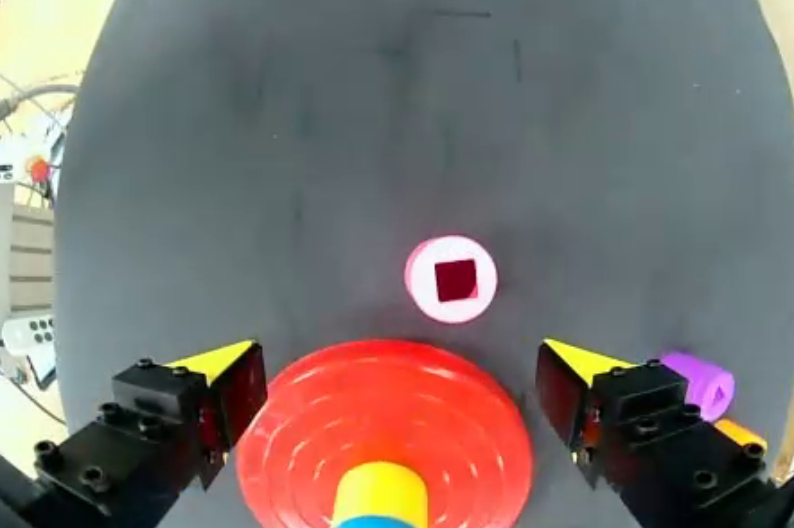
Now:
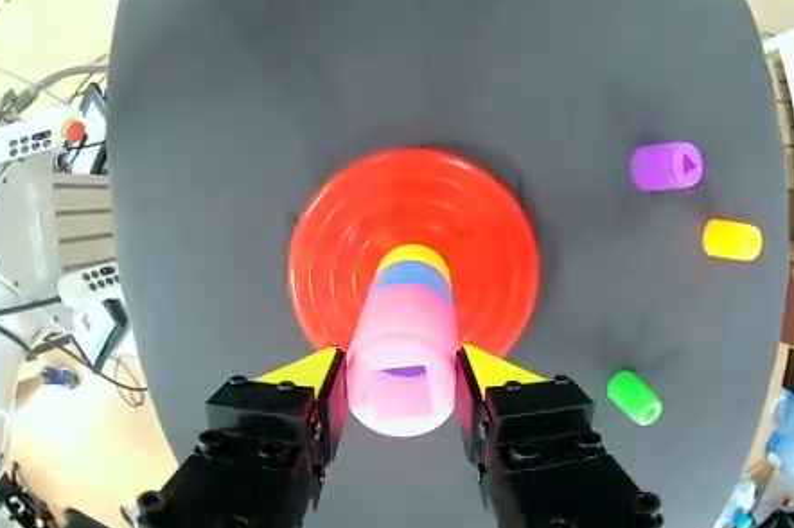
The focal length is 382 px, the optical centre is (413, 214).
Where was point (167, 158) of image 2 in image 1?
[117, 260]
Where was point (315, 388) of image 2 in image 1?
on the gripper
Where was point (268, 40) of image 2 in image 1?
[246, 149]
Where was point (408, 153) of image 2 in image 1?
[394, 361]
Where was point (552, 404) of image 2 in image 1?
on the gripper
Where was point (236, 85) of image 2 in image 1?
[200, 199]
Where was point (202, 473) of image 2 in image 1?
on the gripper
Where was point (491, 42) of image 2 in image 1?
[526, 213]
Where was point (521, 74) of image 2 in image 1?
[554, 262]
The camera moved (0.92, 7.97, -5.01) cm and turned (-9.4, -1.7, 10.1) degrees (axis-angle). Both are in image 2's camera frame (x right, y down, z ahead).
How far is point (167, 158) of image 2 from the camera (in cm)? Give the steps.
Match in image 1: (117, 260)
Lens distortion: too large to triangulate
Depth: about 26.7 cm
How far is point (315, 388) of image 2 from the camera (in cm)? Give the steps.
Match in image 1: it moves with the camera, so can't triangulate
Depth: about 10.0 cm
